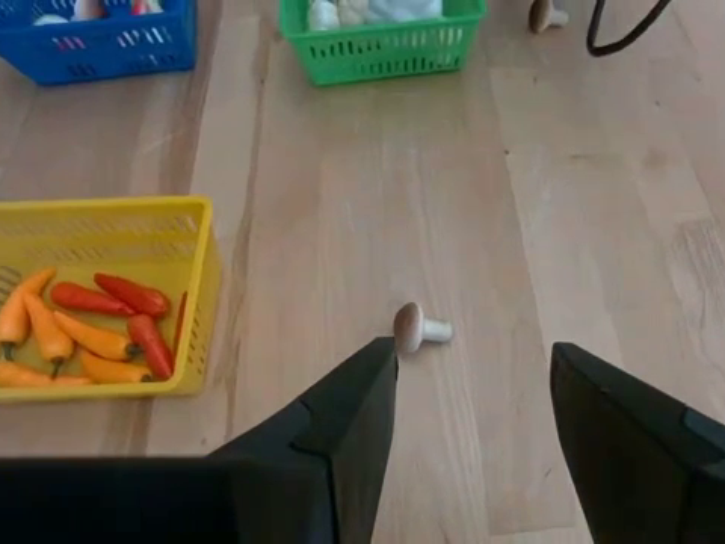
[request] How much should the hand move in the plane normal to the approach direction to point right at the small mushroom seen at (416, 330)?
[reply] 2.0 centimeters to the left; 7.4 centimeters down
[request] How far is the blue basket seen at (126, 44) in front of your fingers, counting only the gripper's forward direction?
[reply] 32.0 centimeters
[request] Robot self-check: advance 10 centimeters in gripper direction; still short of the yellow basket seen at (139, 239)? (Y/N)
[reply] Y
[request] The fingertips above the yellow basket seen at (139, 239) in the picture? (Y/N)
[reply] N
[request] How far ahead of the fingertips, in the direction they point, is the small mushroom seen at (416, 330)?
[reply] 15.8 centimeters
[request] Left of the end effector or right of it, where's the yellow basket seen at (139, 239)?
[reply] left
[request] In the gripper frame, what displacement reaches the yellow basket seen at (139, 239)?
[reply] 19.3 centimeters to the left; 3.0 centimeters down; 19.5 centimeters forward
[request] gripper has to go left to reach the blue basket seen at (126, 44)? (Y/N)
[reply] Y
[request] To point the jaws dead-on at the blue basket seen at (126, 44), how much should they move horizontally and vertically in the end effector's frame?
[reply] 25.0 centimeters to the left; 9.1 centimeters up
